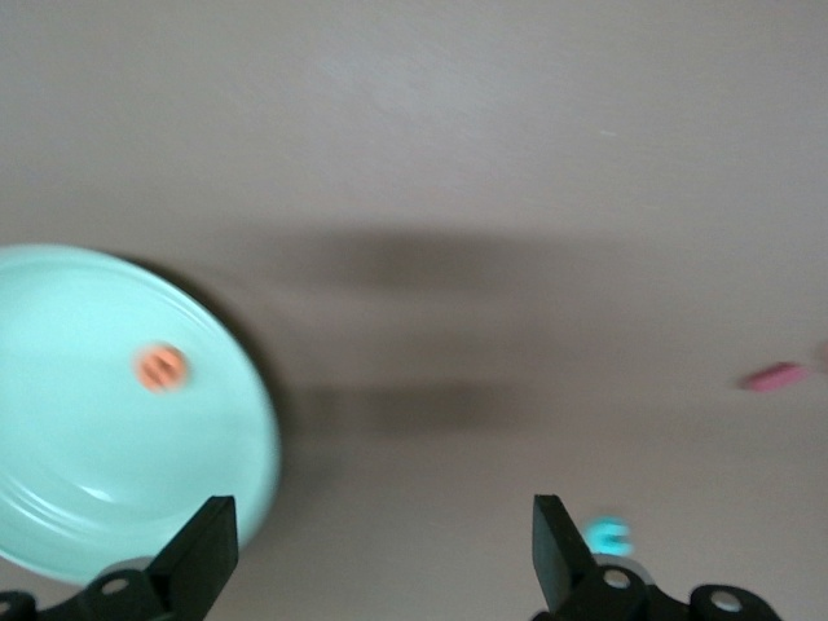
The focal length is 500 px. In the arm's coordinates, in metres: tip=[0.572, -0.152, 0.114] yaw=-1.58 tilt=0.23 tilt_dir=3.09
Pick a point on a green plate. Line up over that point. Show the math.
Green plate: at (78, 427)
Going straight down, the gripper lands at: (400, 359)
Gap right in the image: about -0.189 m
Gap up in the image: about -0.036 m
Image right, in the arm's axes = (cos(yaw), sin(yaw)) = (cos(-1.58), sin(-1.58)) = (-0.009, -1.000)
Image up, in the arm's axes = (-sin(yaw), cos(yaw)) = (1.000, -0.009)
Move = gap right * image right + gap up * image up = -0.189 * (-0.009, -1.000) + (-0.036) * (1.000, -0.009) = (-0.034, 0.189) m
New position = tip + move = (0.572, -0.152) + (-0.034, 0.189) = (0.538, 0.037) m
Distance to move = sqrt((-0.034)^2 + 0.189^2) = 0.192 m
Already lined up (within 0.02 m)? 0.192 >= 0.02, so no
